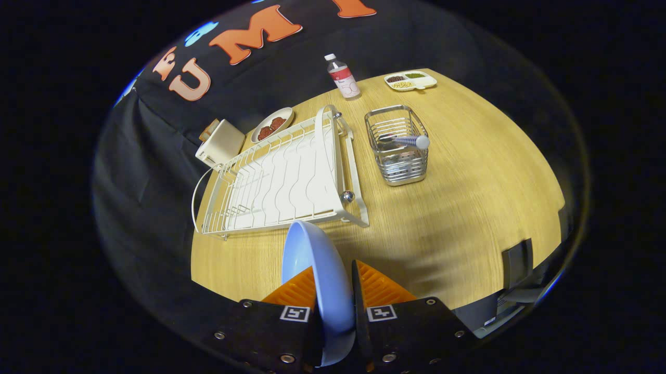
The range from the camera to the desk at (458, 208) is 20.3 cm.
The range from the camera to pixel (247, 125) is 74.3 cm.
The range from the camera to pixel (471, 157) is 22.5 cm.
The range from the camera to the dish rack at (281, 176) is 39.0 cm.
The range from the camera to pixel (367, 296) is 8.5 cm.
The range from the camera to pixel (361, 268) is 12.5 cm.
